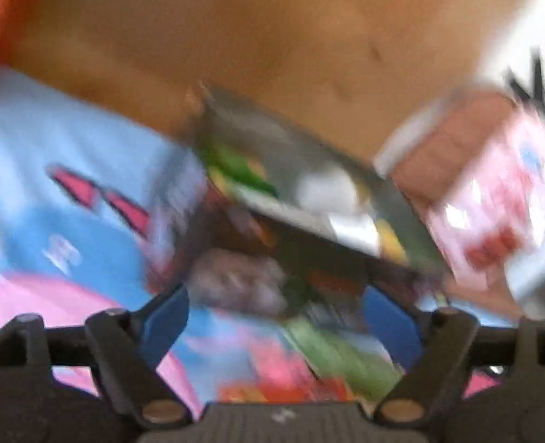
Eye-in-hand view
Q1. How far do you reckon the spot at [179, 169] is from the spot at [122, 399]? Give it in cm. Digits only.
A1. 17.3

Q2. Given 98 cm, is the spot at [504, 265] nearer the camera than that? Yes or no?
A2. Yes.

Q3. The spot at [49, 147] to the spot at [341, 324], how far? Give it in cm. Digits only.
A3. 23.7

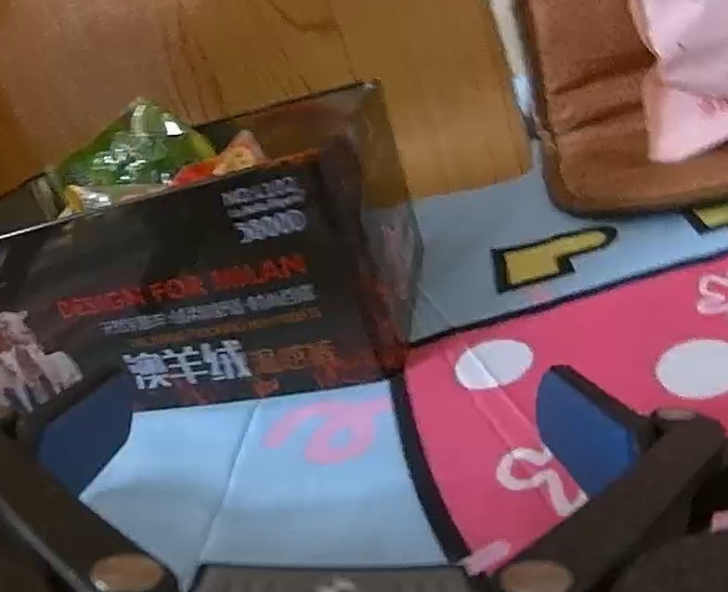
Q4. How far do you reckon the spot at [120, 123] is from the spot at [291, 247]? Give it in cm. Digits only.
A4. 15.2

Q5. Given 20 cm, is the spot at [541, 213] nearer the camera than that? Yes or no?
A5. No.

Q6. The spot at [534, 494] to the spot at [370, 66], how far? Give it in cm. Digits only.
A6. 30.7

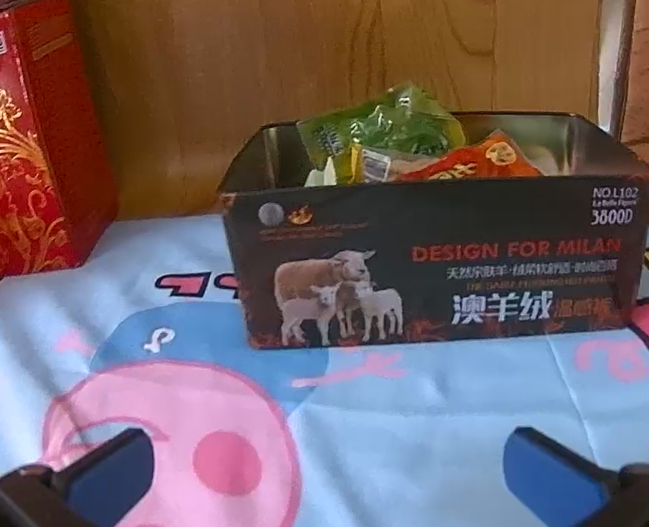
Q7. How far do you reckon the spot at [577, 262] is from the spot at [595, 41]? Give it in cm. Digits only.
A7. 25.8

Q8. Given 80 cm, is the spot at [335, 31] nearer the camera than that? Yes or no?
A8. Yes.

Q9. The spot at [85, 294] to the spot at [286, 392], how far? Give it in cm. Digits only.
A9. 17.2

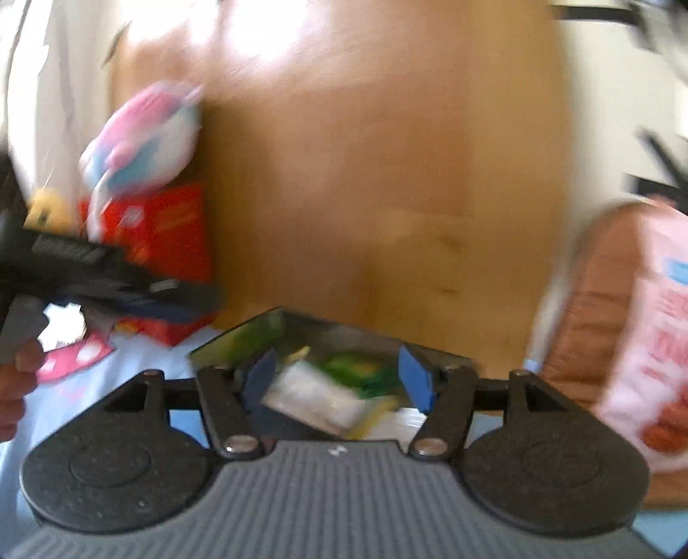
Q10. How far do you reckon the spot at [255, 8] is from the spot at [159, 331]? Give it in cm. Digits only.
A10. 42.3

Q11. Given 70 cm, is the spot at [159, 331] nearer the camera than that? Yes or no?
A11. Yes.

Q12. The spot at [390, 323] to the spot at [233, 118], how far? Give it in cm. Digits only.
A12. 30.7

